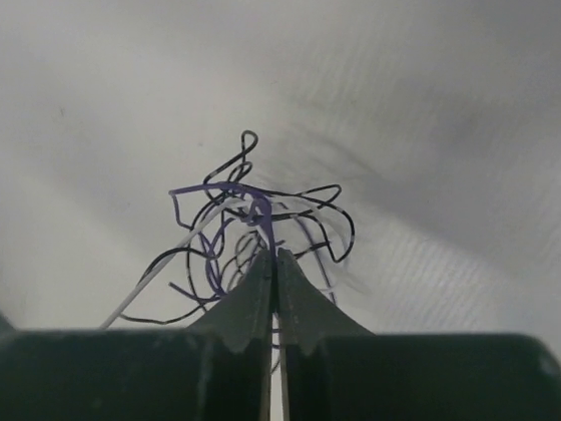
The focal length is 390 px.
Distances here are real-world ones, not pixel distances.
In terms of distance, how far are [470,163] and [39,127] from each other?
31.2 centimetres

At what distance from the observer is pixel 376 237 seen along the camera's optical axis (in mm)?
184

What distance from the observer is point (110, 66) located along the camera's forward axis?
249mm

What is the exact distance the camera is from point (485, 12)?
0.141 metres

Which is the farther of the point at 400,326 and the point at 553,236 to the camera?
the point at 400,326

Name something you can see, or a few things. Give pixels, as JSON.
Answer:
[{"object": "cables", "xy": [248, 216]}]

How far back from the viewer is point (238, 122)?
0.685 feet

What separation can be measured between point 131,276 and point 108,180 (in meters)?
0.072

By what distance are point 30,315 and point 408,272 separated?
0.391 metres

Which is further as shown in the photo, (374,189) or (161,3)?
(161,3)

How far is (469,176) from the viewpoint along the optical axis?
0.157 metres

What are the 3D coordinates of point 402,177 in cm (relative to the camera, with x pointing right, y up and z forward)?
(5.3, 1.4, 17.1)

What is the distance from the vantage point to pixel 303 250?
0.205 metres

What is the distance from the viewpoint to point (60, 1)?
0.260 m

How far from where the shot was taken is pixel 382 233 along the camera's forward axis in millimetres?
182

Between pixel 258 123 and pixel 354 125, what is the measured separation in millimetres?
52

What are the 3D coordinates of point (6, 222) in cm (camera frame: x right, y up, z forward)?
(-26.7, -1.1, 37.6)

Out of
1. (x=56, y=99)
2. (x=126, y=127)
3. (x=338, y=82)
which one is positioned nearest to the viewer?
(x=338, y=82)
